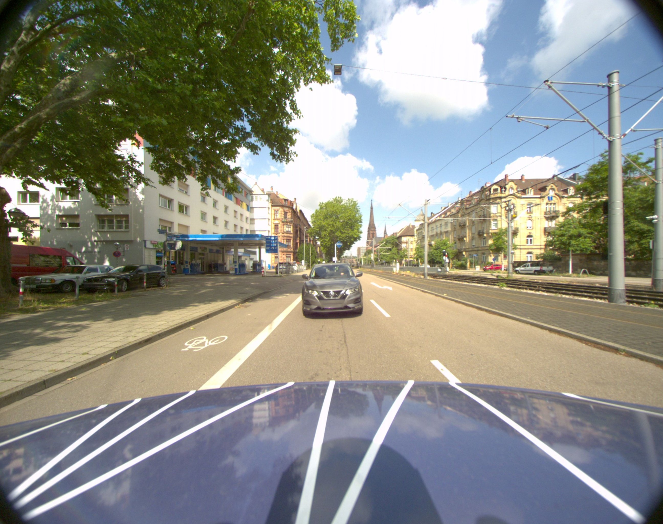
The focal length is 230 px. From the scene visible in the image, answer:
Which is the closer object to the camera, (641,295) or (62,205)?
(641,295)

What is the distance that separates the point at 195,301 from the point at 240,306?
2.15 m

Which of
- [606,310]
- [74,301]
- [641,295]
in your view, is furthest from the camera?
[641,295]

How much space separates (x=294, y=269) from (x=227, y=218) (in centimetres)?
2026

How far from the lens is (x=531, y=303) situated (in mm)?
8384

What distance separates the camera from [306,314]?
21.6 feet

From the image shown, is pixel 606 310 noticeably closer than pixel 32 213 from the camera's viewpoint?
Yes

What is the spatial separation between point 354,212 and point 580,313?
55.6 m

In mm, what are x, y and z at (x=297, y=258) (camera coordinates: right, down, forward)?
(-10130, -1737, 66922)

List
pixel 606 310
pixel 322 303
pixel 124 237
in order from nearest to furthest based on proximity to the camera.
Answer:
1. pixel 322 303
2. pixel 606 310
3. pixel 124 237

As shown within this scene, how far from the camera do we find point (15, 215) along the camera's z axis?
9.93 m

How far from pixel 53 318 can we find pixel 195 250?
94.4 feet

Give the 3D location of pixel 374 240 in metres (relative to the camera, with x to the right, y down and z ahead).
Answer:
(9.45, -5.41, 52.36)

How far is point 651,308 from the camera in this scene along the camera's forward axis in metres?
7.59

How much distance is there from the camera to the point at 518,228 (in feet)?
167

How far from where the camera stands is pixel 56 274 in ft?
40.4

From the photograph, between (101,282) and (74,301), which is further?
(101,282)

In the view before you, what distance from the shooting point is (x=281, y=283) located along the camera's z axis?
18893 mm

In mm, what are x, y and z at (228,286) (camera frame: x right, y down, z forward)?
(-7187, 1527, 16019)

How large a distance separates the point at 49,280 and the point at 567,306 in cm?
2134

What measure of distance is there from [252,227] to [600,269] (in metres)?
57.8

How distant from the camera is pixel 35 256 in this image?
1244 centimetres

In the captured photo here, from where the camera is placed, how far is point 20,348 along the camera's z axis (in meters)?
4.49
